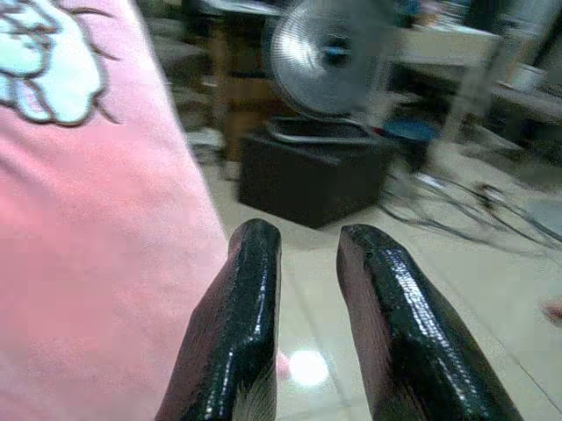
Query: how much farther is pixel column 536, row 366 compared to pixel column 384, row 293
Measure in cm.
Result: roughly 88.5 cm
Query: Please compute the straight-line distance between pixel column 384, row 293 and pixel column 341, row 386. Measure in cm.
Result: roughly 92.6 cm
Query: Give the depth of pixel column 341, row 386 relative to the camera. Measure in cm.
Result: roughly 87.7 cm
Query: Which is nearest the camera out of pixel column 196, row 345 and pixel column 527, row 375?
Result: pixel column 196, row 345
Query: depth of pixel column 326, row 53
Measure in cm.
Result: roughly 109.9 cm
